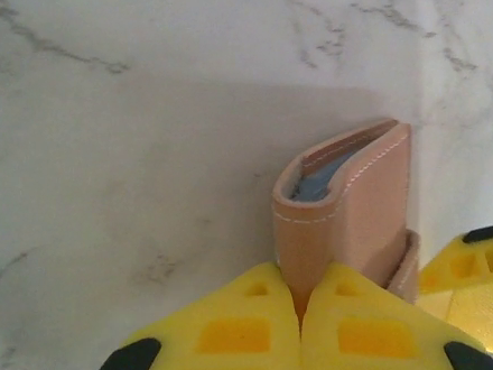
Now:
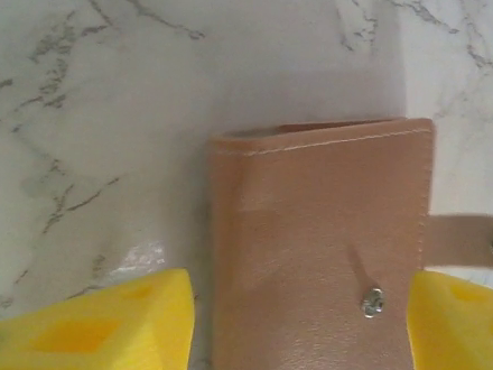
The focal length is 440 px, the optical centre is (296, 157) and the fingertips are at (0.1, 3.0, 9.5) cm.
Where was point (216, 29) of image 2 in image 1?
[143, 59]
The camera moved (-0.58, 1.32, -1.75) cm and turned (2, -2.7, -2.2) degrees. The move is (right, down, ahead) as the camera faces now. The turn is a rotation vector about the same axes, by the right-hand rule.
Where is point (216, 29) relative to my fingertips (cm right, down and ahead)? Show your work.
Match in image 1: (143, 59)
Lens distortion: small
Corrected for the turn = (143, 59) rotated by (-2, 2.7, 2.2) degrees = (170, 71)
Parallax in x = 170 - 216 = -46 px
Pixels from centre = 170 - 296 = -126 px
Depth = (focal length · move right - pixels from centre · move ahead) / parallax = (440 · (-0.58) - (-126) · (-1.75)) / (-46) = (-255.2 - 220.5) / (-46) = -475.7 / (-46) = 10.3 cm
Right of the camera = (x - centre x) · depth / focal length = (216 - 296) · 10.3 / 440 = -1.9 cm
Down from the camera = (y - centre y) · depth / focal length = (29 - 157) · 10.3 / 440 = -3.0 cm
Offset = (right, down, depth) - fingertips = (-1.9, -3.0, 10.3) - (0.1, 3.0, 9.5) = (-2.0, -6.0, 0.8) cm
Would the fingertips close on that exact spot? no
